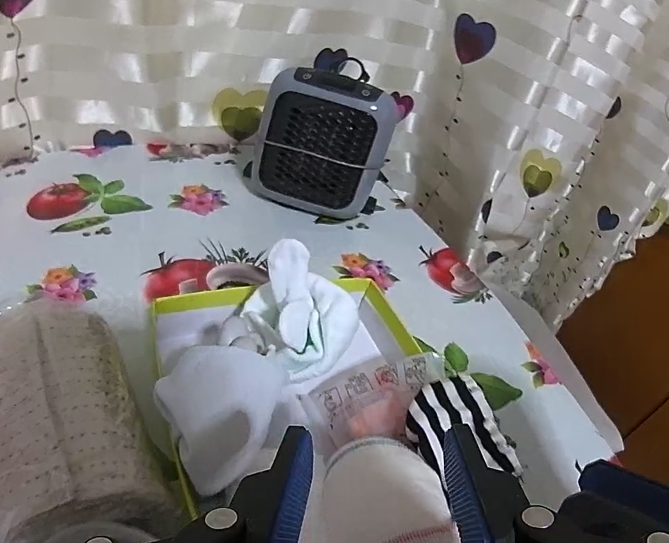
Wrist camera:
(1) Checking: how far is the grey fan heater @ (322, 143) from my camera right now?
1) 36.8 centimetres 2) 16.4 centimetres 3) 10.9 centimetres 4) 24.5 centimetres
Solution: 1
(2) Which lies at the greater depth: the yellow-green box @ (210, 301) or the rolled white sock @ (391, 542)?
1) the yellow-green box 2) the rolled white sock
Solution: 1
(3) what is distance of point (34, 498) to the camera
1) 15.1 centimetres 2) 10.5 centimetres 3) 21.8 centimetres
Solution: 2
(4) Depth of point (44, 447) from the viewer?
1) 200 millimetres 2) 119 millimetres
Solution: 2
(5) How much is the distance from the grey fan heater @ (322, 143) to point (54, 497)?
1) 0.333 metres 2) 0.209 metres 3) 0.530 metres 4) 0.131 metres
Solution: 1
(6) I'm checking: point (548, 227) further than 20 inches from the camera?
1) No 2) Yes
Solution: 2
